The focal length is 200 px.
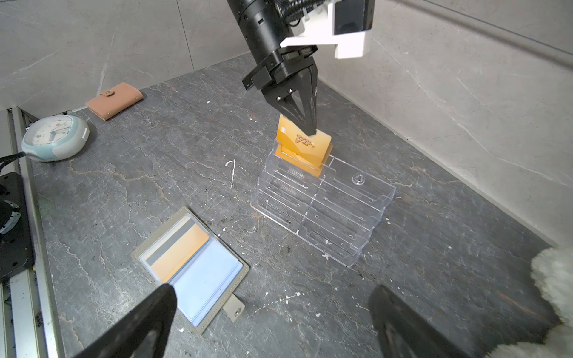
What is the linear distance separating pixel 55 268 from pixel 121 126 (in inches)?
11.47

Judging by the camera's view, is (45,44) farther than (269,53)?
Yes

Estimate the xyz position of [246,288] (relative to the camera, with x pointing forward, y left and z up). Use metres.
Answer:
(0.305, 0.045, -0.155)

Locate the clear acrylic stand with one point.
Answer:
(326,211)

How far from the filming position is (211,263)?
314 mm

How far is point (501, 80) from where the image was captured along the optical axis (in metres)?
0.346

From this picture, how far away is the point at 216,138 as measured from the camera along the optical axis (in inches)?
18.30

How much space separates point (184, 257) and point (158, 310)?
0.857 ft

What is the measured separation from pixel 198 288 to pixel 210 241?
65 millimetres

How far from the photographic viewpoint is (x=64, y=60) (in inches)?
18.88

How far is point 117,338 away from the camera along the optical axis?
6.3 centimetres

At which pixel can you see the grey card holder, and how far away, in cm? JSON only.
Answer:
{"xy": [211, 279], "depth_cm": 30.2}

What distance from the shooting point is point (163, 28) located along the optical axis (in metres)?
0.561

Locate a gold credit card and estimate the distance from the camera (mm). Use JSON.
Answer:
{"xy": [305, 145], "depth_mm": 302}

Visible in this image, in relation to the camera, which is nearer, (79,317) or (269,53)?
(269,53)

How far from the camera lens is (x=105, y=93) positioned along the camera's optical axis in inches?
19.18

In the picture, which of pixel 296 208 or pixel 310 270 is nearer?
pixel 310 270

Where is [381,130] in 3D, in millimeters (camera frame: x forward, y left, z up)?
(511, -268, 116)

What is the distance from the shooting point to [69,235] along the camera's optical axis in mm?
330

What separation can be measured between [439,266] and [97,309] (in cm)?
53.3
